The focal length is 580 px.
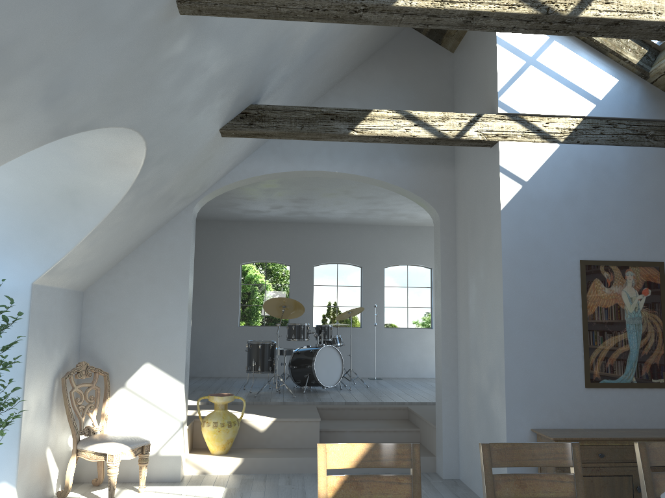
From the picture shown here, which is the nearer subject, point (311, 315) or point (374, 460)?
point (374, 460)

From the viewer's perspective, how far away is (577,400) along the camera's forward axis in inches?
184

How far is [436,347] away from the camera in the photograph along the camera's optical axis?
6.13m

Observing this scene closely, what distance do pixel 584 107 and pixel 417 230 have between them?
21.1ft

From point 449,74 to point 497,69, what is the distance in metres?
1.37

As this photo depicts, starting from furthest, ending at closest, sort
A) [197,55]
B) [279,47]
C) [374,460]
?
1. [279,47]
2. [197,55]
3. [374,460]

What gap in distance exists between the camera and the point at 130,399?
5.59 metres

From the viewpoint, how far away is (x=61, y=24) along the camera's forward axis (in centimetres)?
238

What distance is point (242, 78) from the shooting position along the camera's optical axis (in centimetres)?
421

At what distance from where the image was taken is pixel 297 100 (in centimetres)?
560

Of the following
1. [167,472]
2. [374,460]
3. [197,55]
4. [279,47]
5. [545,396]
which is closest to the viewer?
[374,460]

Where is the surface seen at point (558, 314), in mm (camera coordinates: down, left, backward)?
(543, -1859, -4745)

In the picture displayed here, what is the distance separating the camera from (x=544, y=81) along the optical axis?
500cm

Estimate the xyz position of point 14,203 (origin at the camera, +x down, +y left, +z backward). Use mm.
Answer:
(-349, 2425, -4394)

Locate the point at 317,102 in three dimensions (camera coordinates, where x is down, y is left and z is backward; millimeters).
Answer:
(-1564, 162, -6125)

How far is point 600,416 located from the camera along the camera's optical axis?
4.67 meters

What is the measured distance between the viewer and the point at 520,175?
4.87 meters

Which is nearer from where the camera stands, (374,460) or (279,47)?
(374,460)

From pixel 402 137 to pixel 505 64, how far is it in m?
1.13

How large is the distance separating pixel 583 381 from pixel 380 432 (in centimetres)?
273

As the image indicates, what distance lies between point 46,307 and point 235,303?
6.13m

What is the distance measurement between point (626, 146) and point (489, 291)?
172 centimetres
